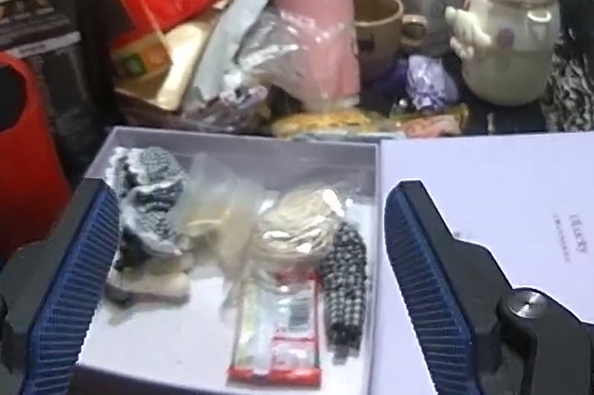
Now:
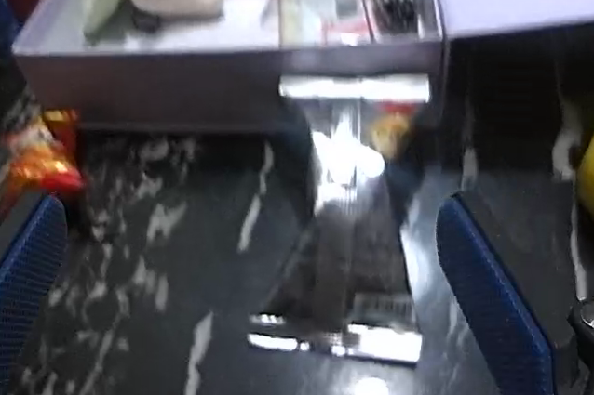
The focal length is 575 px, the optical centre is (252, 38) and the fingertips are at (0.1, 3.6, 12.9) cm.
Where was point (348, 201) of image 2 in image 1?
out of view
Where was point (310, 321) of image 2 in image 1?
out of view
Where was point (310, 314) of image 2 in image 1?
out of view
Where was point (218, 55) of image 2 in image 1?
[169, 381]
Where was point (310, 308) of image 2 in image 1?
out of view
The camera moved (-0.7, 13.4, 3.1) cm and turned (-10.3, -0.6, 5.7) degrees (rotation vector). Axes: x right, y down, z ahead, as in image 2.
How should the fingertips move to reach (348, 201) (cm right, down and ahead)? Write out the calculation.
In image 1: out of view, so can't triangulate
Estimated depth ≈ 20.4 cm
Right of the camera ≈ 3.5 cm
Down from the camera ≈ 6.0 cm
From the fingertips = (right, down, depth) − fingertips = (3.5, 6.0, 20.4) − (0.1, 3.6, 12.9) = (3.4, 2.4, 7.5) cm
Between the fingers? no
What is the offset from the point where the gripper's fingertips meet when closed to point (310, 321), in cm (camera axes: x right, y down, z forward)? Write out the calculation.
In image 1: out of view, so can't triangulate
Estimated depth ≈ 20.1 cm
Right of the camera ≈ 2.2 cm
Down from the camera ≈ 10.9 cm
From the fingertips = (right, down, depth) − fingertips = (2.2, 10.9, 20.1) − (0.1, 3.6, 12.9) = (2.1, 7.3, 7.2) cm
Between the fingers? no
